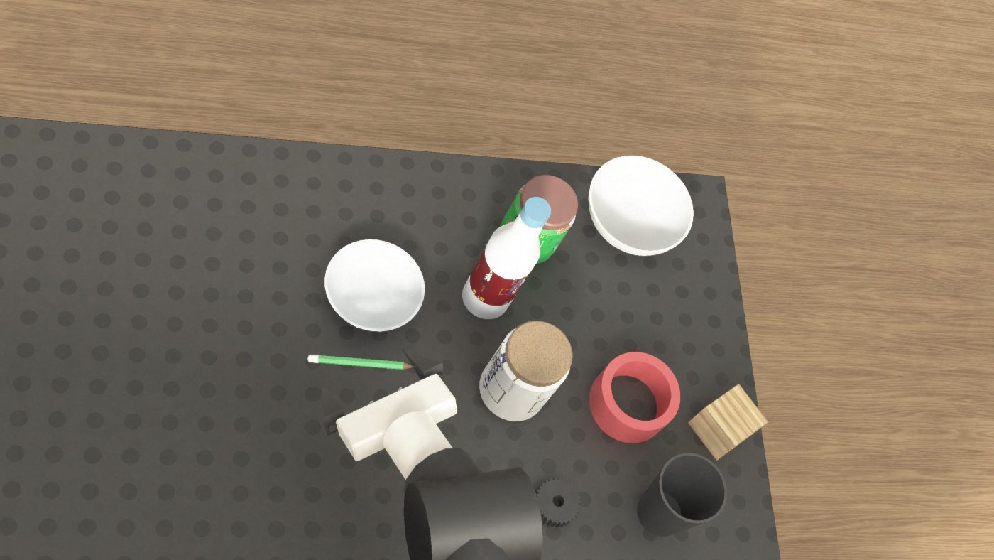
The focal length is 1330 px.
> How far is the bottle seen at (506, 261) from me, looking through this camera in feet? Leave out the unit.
4.9
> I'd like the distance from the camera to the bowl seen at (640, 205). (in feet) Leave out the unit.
5.8
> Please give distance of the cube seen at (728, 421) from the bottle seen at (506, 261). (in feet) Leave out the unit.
1.1
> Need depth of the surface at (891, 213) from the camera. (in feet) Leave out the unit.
8.8
